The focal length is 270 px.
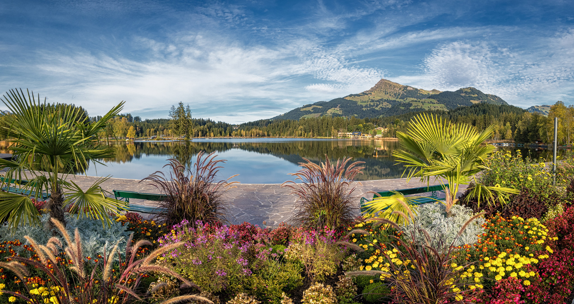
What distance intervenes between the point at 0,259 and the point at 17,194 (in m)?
0.86

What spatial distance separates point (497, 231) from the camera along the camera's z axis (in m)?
4.06

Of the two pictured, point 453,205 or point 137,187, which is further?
point 137,187

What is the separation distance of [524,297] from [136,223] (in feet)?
18.3

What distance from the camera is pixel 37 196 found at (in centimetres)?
320

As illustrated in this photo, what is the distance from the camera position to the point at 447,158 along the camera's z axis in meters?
4.68

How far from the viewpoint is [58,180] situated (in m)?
3.65

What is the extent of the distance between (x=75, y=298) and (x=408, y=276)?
2.87m

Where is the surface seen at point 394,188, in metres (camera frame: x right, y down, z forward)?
(3.69, 1.25, 9.14)

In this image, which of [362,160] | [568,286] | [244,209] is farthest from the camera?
[362,160]

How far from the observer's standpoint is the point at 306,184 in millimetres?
4594

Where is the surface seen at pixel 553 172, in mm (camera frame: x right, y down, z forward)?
(5780, 454, 5766)

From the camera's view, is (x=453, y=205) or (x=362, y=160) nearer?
(x=453, y=205)

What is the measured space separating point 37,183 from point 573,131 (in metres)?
71.0

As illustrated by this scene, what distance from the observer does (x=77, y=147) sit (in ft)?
11.5

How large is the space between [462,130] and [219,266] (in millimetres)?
4670

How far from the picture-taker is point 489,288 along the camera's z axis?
295 cm

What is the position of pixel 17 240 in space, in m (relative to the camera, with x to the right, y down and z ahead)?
(-3.62, 1.18, 3.57)

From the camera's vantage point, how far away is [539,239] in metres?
3.70

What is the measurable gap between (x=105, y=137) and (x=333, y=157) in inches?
947

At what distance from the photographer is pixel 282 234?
184 inches

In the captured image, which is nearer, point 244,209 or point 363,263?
point 363,263

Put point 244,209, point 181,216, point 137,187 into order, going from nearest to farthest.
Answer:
point 181,216, point 244,209, point 137,187
